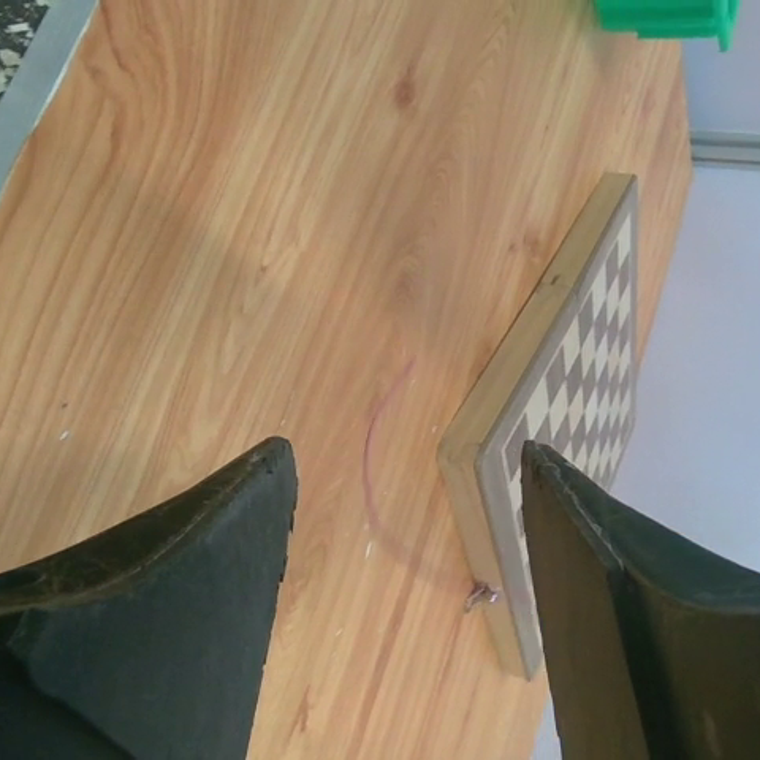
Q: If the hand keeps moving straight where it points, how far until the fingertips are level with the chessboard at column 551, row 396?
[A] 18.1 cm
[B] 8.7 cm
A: A
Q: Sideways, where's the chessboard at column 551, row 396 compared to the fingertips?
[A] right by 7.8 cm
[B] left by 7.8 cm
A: A
